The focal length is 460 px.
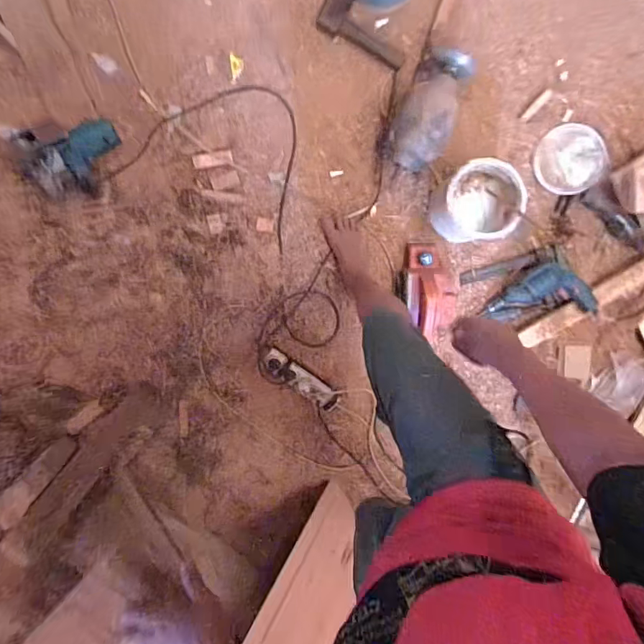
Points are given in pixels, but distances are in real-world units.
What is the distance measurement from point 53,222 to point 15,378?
0.461 m

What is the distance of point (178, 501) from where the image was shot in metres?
1.509

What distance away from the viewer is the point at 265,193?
132.3 cm

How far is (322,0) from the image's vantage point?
1.233 metres

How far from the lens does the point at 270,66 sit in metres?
1.265

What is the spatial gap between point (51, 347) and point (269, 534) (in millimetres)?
891

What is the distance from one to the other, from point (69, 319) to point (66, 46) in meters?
0.804

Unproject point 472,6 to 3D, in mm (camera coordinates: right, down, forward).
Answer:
(409, -860, 1268)

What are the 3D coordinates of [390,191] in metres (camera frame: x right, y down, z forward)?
(0.193, -0.370, 1.311)

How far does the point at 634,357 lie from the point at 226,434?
4.203 feet

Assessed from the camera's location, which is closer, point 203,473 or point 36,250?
point 36,250

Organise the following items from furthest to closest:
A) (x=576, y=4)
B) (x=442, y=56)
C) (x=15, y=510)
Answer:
(x=576, y=4) → (x=442, y=56) → (x=15, y=510)

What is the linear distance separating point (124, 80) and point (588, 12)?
1.302 meters

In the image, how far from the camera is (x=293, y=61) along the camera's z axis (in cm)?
126.1

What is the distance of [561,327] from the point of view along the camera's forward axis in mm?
1349

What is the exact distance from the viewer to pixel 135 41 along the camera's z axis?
1.305 meters

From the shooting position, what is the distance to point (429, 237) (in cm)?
132.8

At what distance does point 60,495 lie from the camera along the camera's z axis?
89.8 centimetres

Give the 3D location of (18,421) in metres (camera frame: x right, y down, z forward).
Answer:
(-0.805, 0.263, 1.214)

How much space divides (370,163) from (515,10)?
572 millimetres

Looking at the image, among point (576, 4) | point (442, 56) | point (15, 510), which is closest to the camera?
point (15, 510)

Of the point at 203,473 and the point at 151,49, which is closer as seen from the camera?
the point at 151,49

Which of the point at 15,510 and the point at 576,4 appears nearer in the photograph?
the point at 15,510
